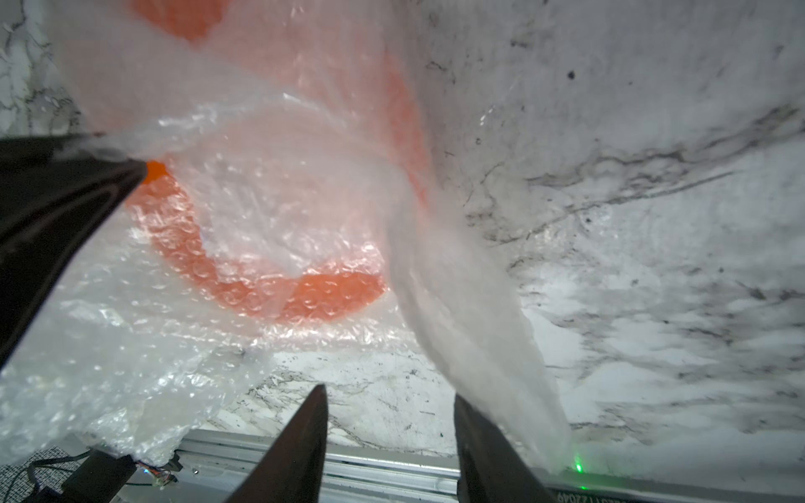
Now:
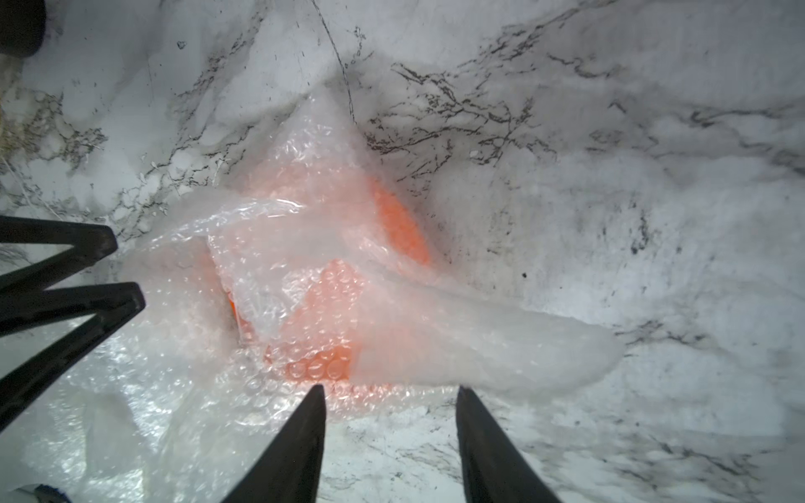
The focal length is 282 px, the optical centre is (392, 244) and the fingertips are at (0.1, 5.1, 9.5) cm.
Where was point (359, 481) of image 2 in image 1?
[372, 384]
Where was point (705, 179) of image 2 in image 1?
out of view
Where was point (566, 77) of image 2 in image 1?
out of view
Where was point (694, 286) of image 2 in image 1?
out of view
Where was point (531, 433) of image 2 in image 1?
[571, 304]
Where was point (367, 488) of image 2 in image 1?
[382, 389]
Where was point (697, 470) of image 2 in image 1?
[795, 313]
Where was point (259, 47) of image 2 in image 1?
out of view
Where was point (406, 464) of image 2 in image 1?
[421, 360]
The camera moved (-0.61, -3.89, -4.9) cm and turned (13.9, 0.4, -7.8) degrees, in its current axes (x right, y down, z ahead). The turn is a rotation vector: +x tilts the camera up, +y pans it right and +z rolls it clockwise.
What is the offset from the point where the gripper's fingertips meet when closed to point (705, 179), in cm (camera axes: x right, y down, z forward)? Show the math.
Match in image 1: out of view, so can't triangulate
Estimated depth ≈ 13.3 cm
Right of the camera ≈ 14.8 cm
Down from the camera ≈ -2.8 cm
From the fingertips = (right, down, depth) − fingertips = (14.8, -2.8, 13.3) − (0.1, 5.1, 9.5) = (14.7, -7.9, 3.8) cm
If I closed now, would that point be between the fingertips? no
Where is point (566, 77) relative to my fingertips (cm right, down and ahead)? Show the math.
Match in image 1: out of view, so can't triangulate
Estimated depth ≈ 14.1 cm
Right of the camera ≈ 8.7 cm
Down from the camera ≈ -7.8 cm
From the fingertips = (right, down, depth) − fingertips = (8.7, -7.8, 14.1) − (0.1, 5.1, 9.5) = (8.6, -12.9, 4.6) cm
If I closed now, would that point be between the fingertips? no
